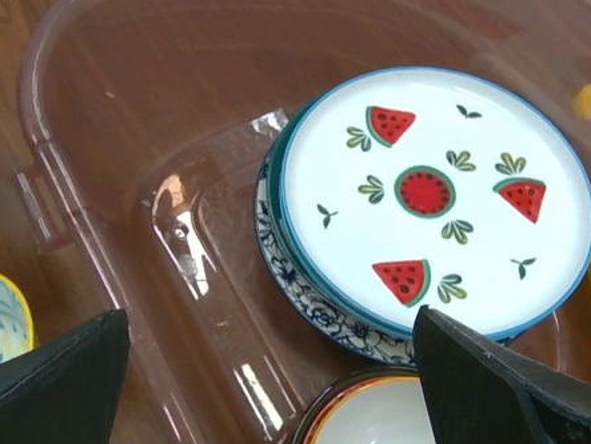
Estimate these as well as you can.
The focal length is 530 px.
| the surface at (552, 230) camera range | 34.7cm |
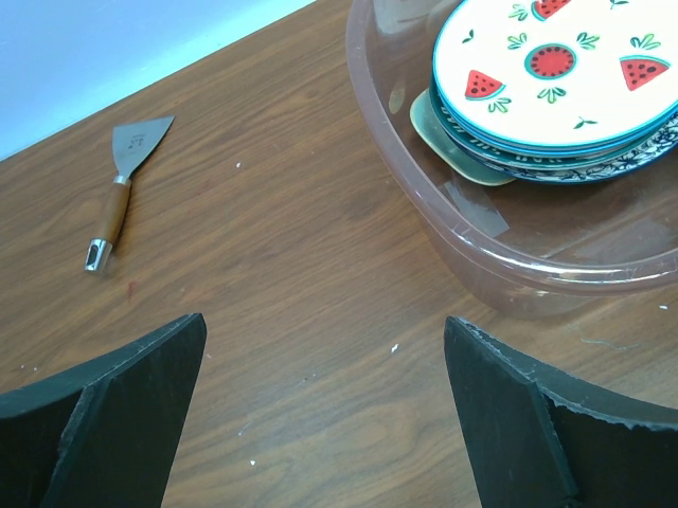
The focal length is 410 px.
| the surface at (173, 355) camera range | 12.0cm |
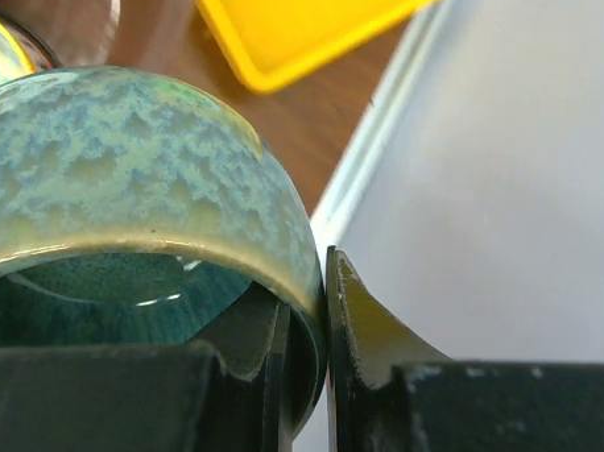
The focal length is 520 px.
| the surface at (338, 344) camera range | 8.5cm |
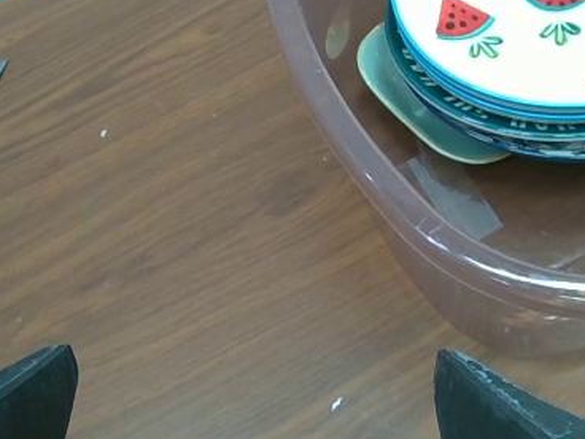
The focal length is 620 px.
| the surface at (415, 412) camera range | 34.1cm |
